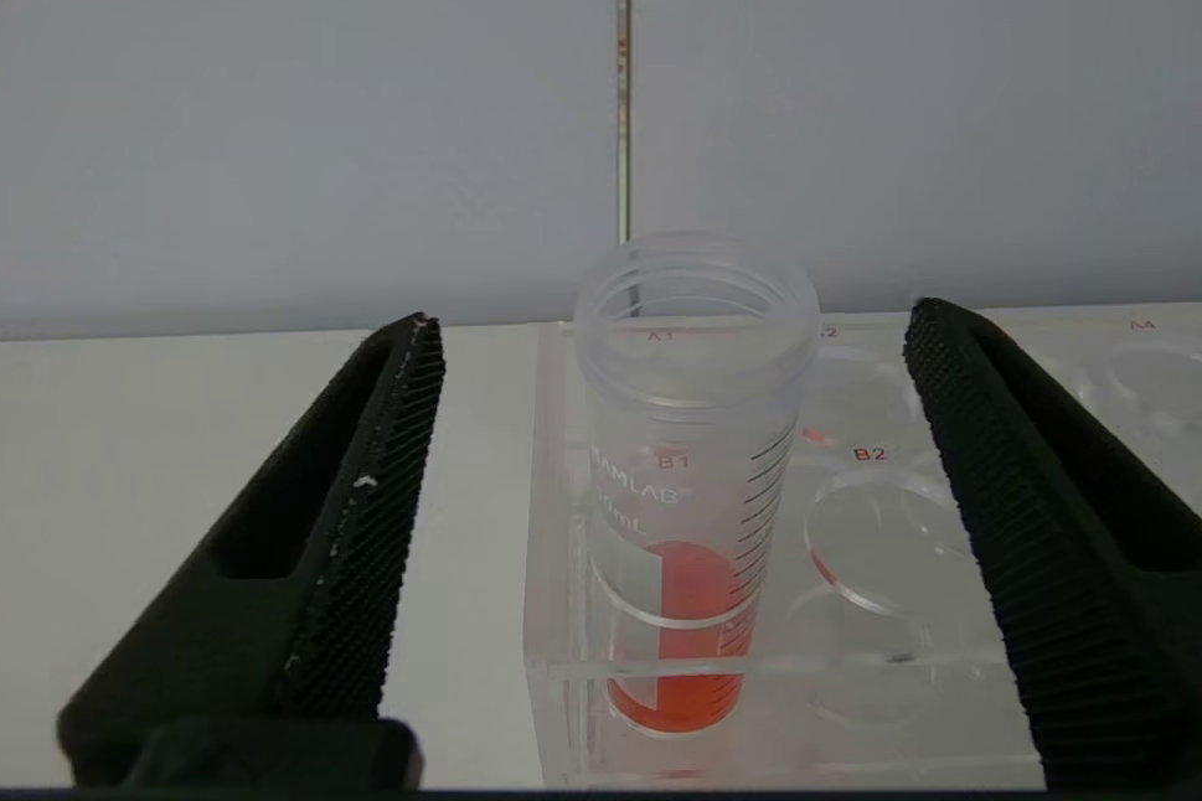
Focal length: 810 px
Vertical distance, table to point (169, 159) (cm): 6
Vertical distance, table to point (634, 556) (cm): 8
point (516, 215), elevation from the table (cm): 4
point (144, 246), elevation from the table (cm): 3
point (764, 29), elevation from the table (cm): 10
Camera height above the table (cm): 18
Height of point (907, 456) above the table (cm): 0
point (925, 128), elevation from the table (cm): 6
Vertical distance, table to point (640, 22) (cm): 10
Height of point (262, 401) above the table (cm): 0
